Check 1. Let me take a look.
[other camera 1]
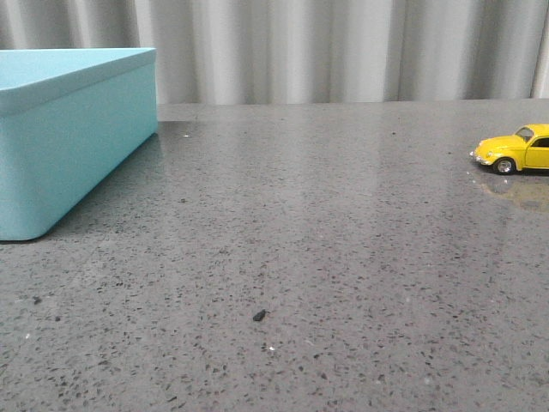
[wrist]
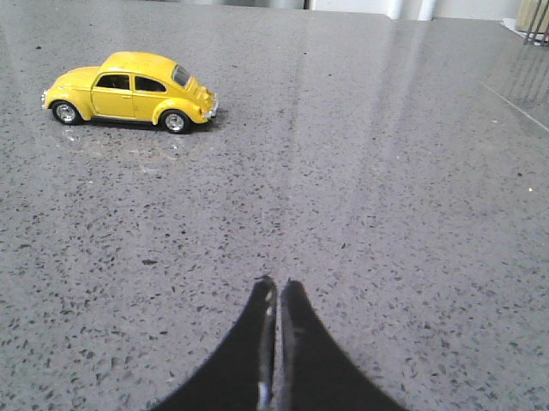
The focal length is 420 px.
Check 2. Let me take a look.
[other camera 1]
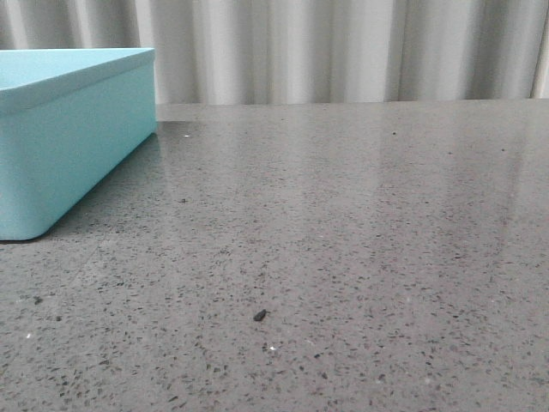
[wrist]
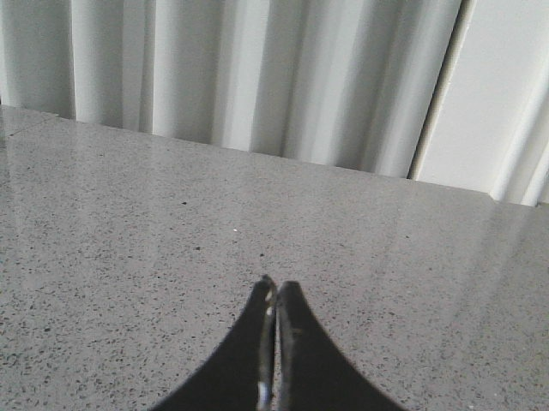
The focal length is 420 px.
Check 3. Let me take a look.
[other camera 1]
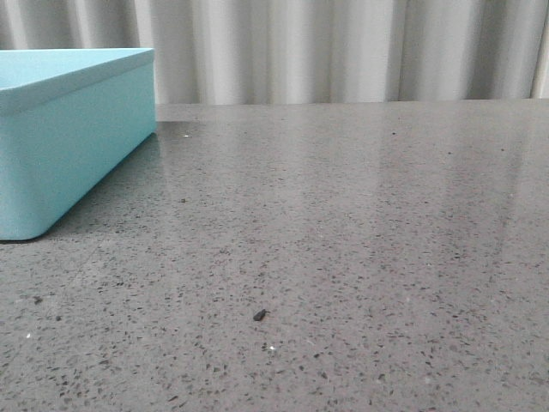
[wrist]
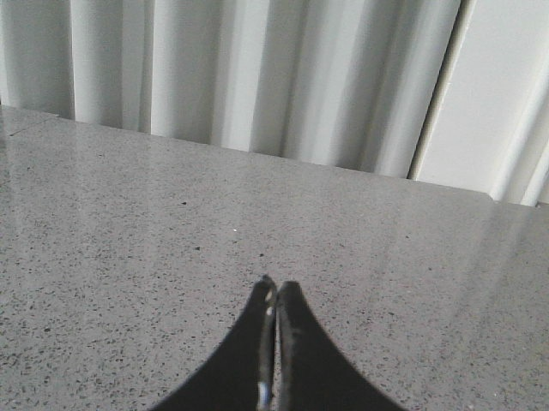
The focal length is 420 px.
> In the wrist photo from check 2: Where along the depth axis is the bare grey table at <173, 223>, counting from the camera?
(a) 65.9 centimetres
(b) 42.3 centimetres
b
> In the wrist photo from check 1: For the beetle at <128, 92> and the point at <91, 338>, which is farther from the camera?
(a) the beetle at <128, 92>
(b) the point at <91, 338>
a
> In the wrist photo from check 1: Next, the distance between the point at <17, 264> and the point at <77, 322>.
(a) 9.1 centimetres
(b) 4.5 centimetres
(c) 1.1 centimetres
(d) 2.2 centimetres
b
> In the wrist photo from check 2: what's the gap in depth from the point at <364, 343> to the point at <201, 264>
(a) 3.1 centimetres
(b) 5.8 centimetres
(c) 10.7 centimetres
b
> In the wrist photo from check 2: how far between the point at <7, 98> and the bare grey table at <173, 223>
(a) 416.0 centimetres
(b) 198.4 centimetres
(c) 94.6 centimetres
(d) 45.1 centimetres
d
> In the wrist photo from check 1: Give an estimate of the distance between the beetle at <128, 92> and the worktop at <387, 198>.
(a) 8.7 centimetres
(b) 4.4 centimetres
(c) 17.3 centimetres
c
